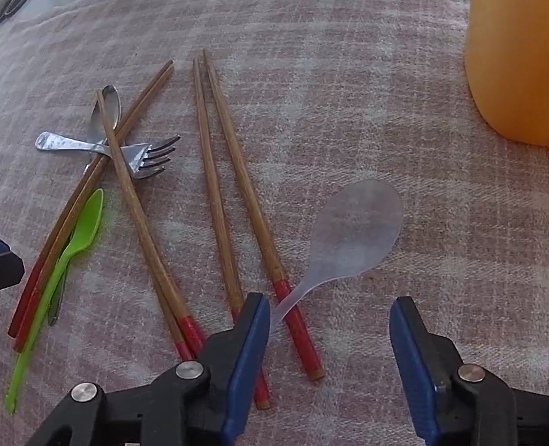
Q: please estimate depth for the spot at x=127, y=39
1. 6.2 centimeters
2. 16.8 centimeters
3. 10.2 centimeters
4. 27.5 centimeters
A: 4
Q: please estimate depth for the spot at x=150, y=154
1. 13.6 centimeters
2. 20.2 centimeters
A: 2
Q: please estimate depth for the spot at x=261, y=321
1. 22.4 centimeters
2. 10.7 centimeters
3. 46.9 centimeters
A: 2
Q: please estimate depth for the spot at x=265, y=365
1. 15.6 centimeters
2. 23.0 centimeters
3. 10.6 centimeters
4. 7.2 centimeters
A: 1
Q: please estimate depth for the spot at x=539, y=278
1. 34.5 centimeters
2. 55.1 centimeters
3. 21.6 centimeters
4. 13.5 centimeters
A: 4
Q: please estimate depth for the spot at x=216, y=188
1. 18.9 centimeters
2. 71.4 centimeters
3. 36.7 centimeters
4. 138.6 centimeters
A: 1
